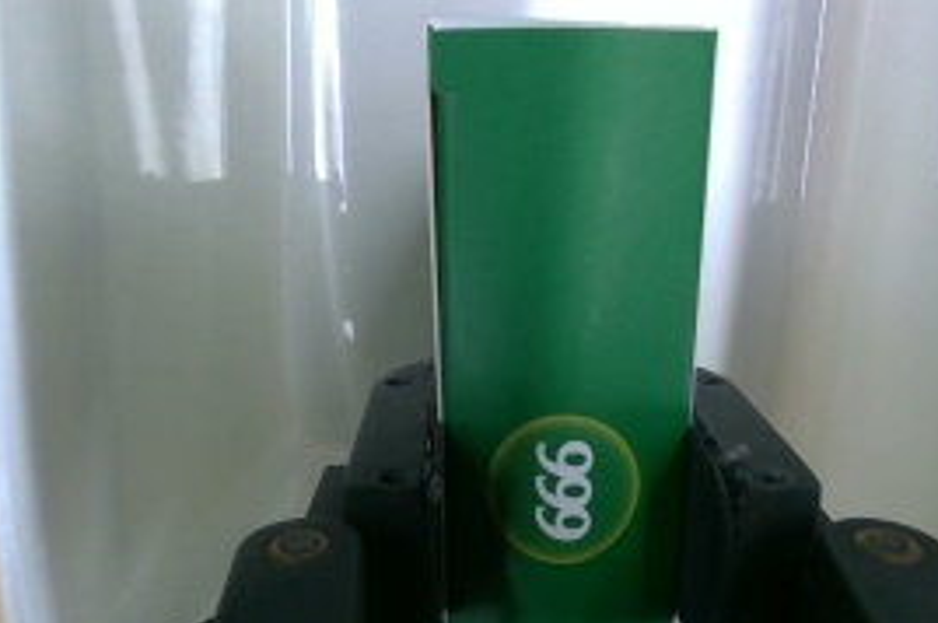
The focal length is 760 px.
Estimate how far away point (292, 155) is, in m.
0.217
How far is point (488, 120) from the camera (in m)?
0.077
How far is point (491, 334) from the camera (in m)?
0.083
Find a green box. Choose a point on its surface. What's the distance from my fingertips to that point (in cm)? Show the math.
Where the fingertips would meet: at (545, 428), depth: about 11.2 cm
Green box: at (572, 103), depth: about 7.6 cm
Ahead = object depth - fingertip depth = 7.6 - 11.2 = -3.6 cm
Right of the fingertips: about 0.0 cm
Down from the fingertips: about -3.5 cm
Total distance = sqrt(ahead^2 + right^2 + down^2) = sqrt((-3.6)^2 + 0.0^2 + (-3.5)^2) = 5.0 cm
